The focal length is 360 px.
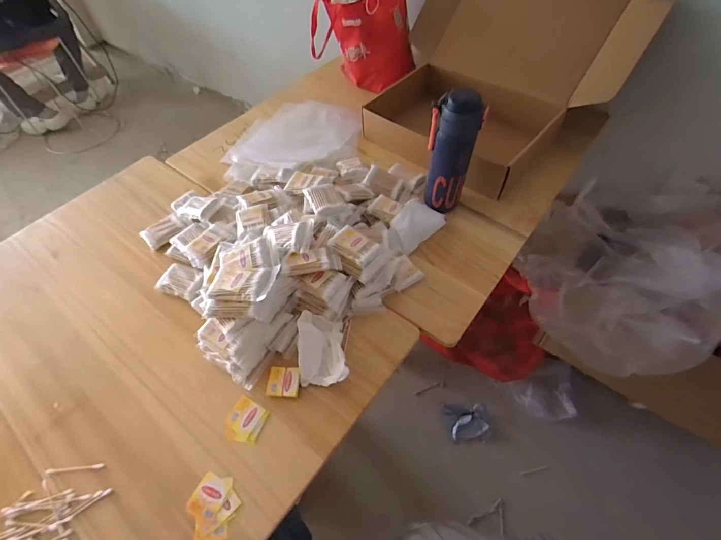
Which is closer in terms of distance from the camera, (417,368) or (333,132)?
(333,132)

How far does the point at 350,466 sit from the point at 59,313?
0.71 meters

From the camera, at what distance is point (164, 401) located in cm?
52.7

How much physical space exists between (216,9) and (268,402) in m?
1.85

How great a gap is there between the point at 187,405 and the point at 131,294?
0.25 meters

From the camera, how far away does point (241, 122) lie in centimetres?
94.5

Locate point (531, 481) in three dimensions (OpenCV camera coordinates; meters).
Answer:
(0.417, 0.515, 0.887)

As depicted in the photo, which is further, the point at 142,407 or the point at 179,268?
the point at 179,268

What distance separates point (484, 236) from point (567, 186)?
1.113ft

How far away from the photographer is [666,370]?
2.528 ft

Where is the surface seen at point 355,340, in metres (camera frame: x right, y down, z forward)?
(-0.008, 0.110, 0.567)

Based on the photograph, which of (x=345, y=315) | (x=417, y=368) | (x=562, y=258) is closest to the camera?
(x=345, y=315)

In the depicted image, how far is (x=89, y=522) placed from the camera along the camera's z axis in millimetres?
445

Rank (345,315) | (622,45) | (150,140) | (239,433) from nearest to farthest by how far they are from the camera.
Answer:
(239,433) < (345,315) < (622,45) < (150,140)

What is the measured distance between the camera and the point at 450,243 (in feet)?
2.21

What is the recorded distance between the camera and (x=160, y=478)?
46.7 cm

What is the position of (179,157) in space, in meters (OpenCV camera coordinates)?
(-0.430, -0.268, 0.865)

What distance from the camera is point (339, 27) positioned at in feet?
2.92

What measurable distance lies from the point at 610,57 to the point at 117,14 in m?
2.47

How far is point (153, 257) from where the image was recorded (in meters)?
0.68

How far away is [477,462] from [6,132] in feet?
8.10

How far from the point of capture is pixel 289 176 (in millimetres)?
743

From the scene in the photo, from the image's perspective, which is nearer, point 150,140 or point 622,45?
point 622,45
